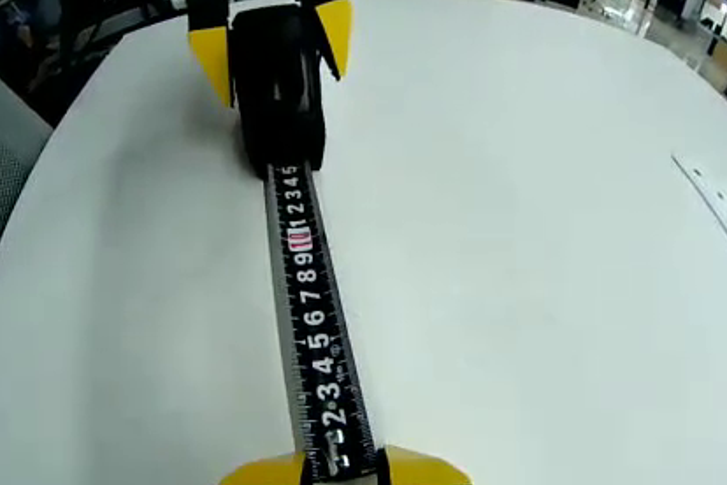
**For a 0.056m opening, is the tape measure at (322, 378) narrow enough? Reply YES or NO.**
YES

